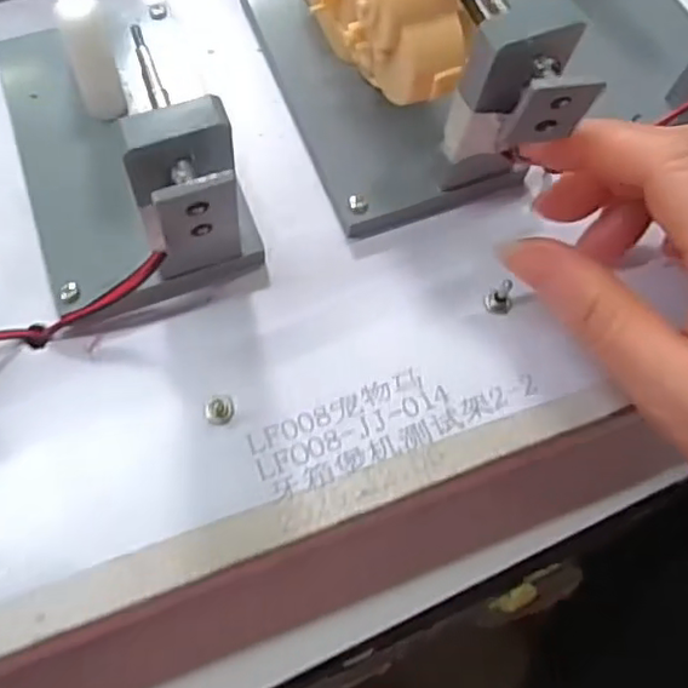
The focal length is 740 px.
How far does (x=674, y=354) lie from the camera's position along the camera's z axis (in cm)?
20.8

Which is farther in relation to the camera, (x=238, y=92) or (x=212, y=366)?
(x=238, y=92)

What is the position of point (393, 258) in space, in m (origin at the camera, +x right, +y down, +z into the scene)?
(0.016, -0.030, 0.253)

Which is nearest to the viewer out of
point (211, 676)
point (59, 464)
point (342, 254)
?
point (59, 464)

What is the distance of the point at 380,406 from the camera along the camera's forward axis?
0.237m

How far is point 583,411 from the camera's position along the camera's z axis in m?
0.243

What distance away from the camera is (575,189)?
0.242 meters

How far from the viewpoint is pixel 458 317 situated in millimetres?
249

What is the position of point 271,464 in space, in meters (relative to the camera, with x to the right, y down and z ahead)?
(-0.022, 0.035, 0.228)

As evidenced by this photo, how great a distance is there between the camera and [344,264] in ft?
0.824

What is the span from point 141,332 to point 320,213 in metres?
0.074

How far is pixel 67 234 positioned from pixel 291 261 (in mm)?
76

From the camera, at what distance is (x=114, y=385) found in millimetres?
230

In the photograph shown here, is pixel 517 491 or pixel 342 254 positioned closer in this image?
pixel 342 254

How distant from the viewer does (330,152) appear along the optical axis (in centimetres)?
25.9

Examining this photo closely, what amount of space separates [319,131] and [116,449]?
130mm

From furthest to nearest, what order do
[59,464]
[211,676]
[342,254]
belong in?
[211,676]
[342,254]
[59,464]

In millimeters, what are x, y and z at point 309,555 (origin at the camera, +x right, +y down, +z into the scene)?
(-14, 76, 290)

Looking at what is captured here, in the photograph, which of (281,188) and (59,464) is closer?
(59,464)

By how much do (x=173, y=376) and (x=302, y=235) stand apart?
0.065 m

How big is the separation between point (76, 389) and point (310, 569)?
11.7 cm

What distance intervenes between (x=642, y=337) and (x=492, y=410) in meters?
0.050

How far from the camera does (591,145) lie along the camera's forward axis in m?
0.209
